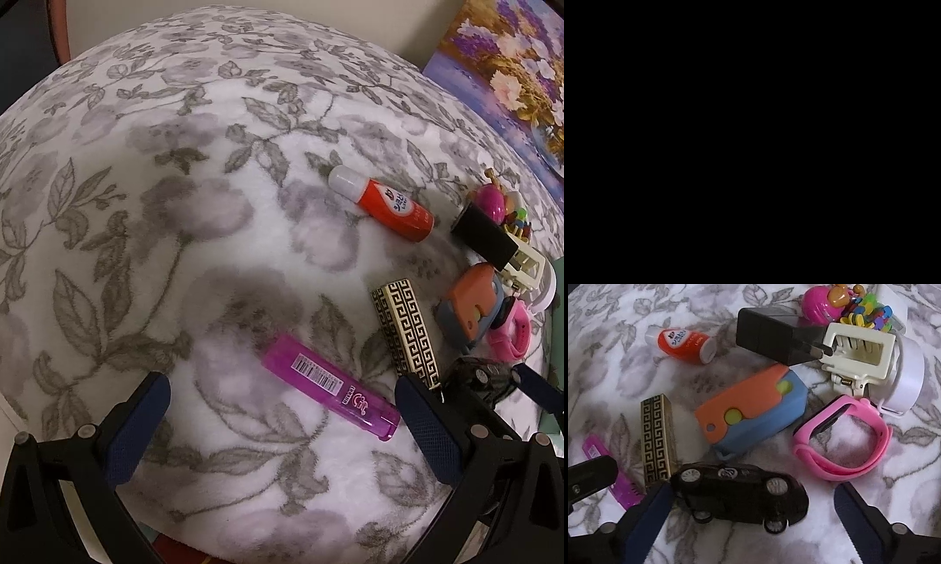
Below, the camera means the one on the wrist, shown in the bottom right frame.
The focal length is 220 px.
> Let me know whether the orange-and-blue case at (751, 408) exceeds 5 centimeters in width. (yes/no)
No.
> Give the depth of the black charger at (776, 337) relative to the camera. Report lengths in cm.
The depth is 13.0 centimeters.
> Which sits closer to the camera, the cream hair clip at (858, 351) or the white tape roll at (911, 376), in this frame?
The white tape roll.
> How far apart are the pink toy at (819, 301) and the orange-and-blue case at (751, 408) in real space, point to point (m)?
I'd say 0.102 meters.
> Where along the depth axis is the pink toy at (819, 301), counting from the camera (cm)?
Maybe 14.7 centimeters.
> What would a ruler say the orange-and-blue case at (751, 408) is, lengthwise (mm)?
I make the orange-and-blue case at (751, 408) about 68 millimeters.
